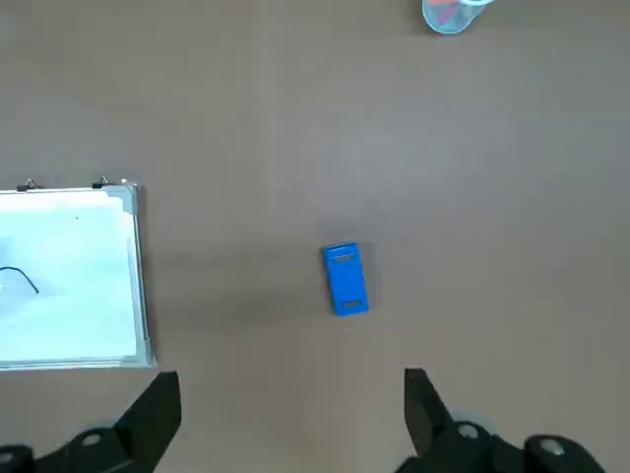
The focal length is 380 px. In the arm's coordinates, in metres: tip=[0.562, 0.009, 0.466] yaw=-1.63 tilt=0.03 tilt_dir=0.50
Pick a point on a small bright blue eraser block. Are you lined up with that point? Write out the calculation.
Small bright blue eraser block: pixel (342, 258)
Spot straight below the gripper: (316, 245)
Offset right in the image ≈ 0.040 m
Offset up in the image ≈ -0.017 m
Image right, in the arm's axes = (cos(yaw), sin(yaw)) = (cos(-1.63), sin(-1.63)) = (-0.059, -0.998)
Image up, in the arm's axes = (-sin(yaw), cos(yaw)) = (0.998, -0.059)
Move = offset right * image right + offset up * image up = 0.040 * (-0.059, -0.998) + (-0.017) * (0.998, -0.059) = (-0.019, -0.039) m
Goal = tip + move = (0.562, 0.009) + (-0.019, -0.039) = (0.543, -0.030) m
Distance to move = sqrt((-0.019)^2 + (-0.039)^2) = 0.043 m
Lined up (within 0.02 m)? 0.043 >= 0.02, so no
